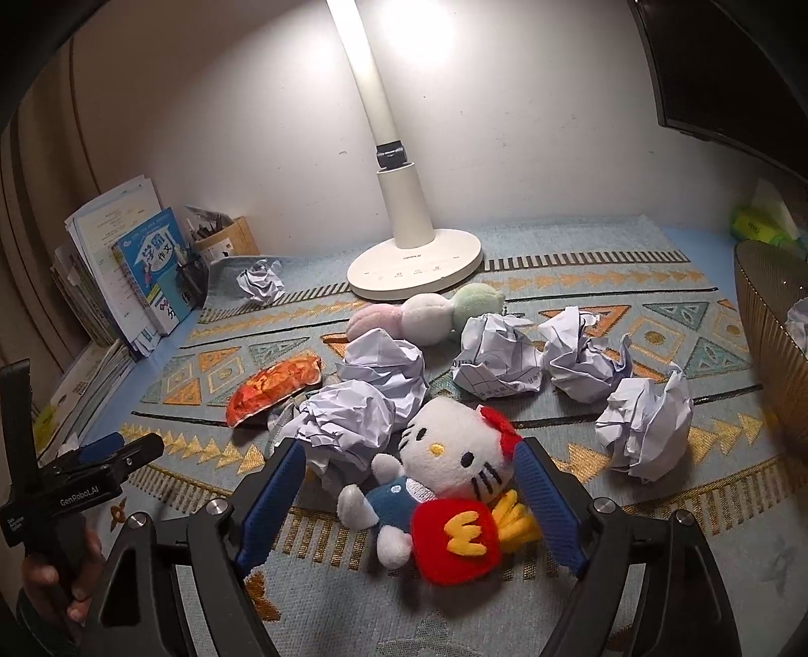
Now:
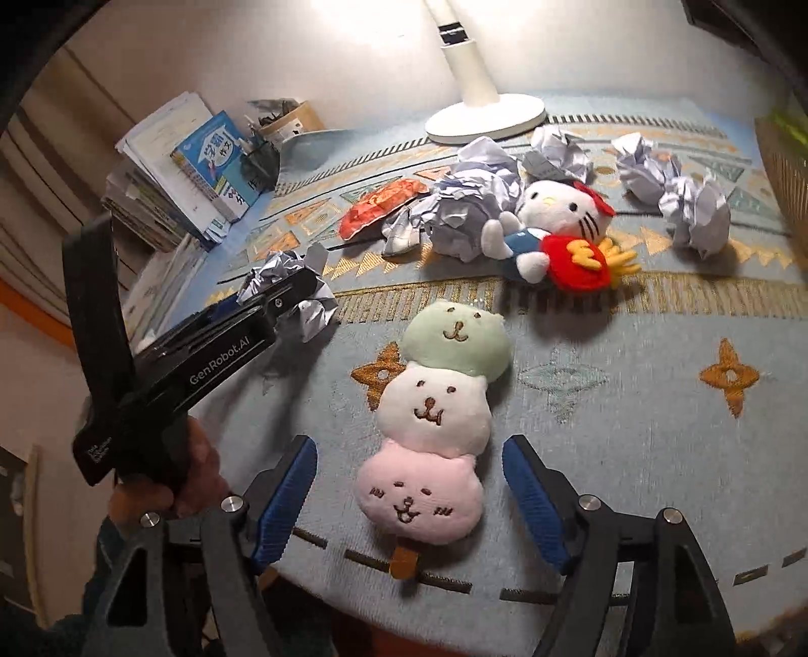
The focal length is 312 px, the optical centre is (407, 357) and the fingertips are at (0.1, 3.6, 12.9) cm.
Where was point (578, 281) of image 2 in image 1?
[450, 574]
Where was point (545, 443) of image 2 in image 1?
out of view
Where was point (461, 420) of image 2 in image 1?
out of view
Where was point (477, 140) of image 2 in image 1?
[374, 328]
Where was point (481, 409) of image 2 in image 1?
out of view
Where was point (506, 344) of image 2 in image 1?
[367, 609]
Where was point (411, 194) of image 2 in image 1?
[298, 384]
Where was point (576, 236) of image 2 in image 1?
[466, 499]
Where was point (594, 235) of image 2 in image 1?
[493, 488]
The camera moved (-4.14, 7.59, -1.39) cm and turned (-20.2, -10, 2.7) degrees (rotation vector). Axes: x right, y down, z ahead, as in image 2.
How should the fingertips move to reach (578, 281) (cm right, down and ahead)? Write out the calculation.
In image 1: (450, 574)
Lens distortion: too large to triangulate
Depth ≈ 12.3 cm
Right of the camera ≈ 7.7 cm
Down from the camera ≈ -3.5 cm
Offset = (right, down, depth) − fingertips = (7.7, -3.5, 12.3) − (0.1, 3.6, 12.9) = (7.6, -7.1, -0.6) cm
Would closing now pinch that exact spot? no
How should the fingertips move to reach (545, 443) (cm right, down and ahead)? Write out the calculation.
In image 1: out of view, so can't triangulate
Depth ≈ 12.3 cm
Right of the camera ≈ 6.0 cm
Down from the camera ≈ 3.7 cm
Offset = (right, down, depth) − fingertips = (6.0, 3.7, 12.3) − (0.1, 3.6, 12.9) = (5.9, 0.1, -0.6) cm
Would closing now pinch that exact spot? no
